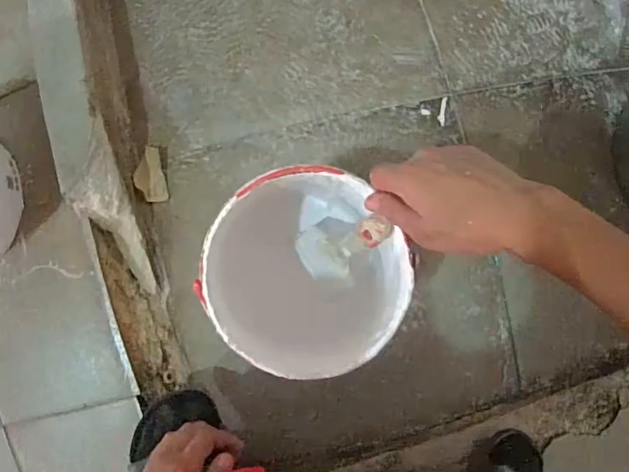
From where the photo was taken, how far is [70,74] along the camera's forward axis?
1.661 ft

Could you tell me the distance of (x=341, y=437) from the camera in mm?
610

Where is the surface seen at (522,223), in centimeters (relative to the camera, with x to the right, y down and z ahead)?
(13.8, -1.0, 32.9)

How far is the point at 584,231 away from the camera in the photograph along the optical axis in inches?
11.95

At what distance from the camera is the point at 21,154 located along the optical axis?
54.7 centimetres

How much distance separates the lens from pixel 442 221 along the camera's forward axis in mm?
371

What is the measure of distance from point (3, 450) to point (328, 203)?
0.516 metres

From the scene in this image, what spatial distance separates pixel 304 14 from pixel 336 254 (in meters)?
0.314

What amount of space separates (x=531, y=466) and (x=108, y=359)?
0.511m

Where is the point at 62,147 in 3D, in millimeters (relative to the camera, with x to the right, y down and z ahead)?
(-264, -97, 506)

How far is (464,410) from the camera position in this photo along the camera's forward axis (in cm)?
61.7

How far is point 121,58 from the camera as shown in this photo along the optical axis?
23.51 inches

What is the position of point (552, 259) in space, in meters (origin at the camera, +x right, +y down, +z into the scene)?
(0.154, 0.013, 0.316)

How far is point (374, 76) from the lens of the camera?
0.627 metres

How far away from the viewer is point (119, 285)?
0.580 m

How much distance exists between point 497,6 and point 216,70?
1.262ft
